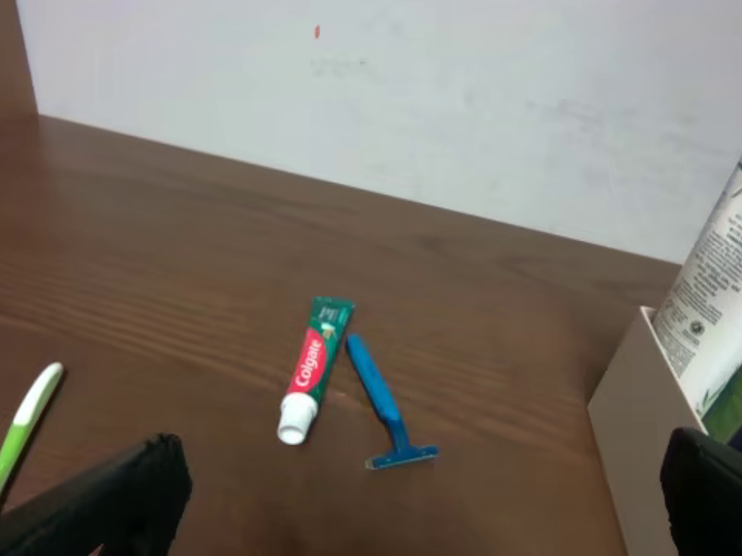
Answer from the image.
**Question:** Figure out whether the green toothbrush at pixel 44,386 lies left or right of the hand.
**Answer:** Left

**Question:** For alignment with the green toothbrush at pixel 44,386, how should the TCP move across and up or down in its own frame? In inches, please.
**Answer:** 8.2in to the left, 4.2in down

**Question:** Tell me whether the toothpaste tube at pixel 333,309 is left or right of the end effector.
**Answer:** Left

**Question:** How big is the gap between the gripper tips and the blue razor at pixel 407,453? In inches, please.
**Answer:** Roughly 8.2in

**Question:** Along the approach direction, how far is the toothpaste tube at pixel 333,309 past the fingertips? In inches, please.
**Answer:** Roughly 10.5in

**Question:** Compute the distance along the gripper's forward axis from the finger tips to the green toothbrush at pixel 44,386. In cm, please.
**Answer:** Roughly 15.5cm

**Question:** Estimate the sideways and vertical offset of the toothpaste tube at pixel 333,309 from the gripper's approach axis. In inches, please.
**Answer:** 2.5in to the left, 4.7in down

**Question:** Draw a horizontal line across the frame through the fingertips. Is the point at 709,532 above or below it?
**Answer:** Below

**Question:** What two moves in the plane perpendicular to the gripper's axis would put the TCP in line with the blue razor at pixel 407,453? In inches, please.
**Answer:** 0.1in to the left, 5.8in down

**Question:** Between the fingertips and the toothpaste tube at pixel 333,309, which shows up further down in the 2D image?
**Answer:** The fingertips

